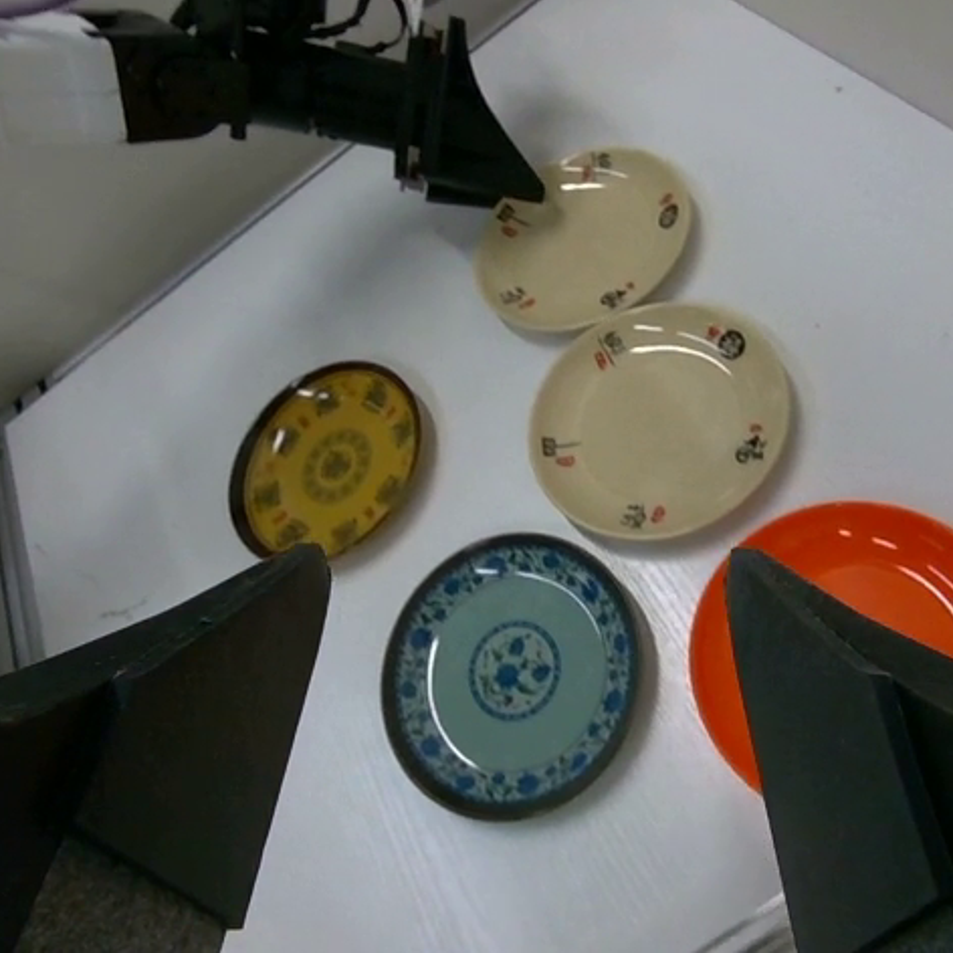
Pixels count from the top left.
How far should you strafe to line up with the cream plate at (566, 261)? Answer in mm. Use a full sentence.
The lateral shift required before the jaws line up with the cream plate at (566, 261) is 11 millimetres right.
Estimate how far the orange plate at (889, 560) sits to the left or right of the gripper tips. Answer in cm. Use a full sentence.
Measured left/right from the fingertips, the orange plate at (889, 560) sits 16.8 centimetres right.
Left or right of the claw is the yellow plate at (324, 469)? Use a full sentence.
With respect to the fingers, the yellow plate at (324, 469) is located on the left.
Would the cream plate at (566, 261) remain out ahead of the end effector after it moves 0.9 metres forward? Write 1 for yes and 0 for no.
0
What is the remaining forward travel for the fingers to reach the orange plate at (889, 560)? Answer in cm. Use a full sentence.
Only counting the approach direction, the orange plate at (889, 560) is forward of the fingertip plane by 13.1 centimetres.
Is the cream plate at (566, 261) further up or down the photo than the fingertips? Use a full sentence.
In the photo, the cream plate at (566, 261) appears further up.
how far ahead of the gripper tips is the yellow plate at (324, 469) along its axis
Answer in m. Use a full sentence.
The yellow plate at (324, 469) lies ahead of the gripper tips, along the gripper axis, by 0.262 metres.
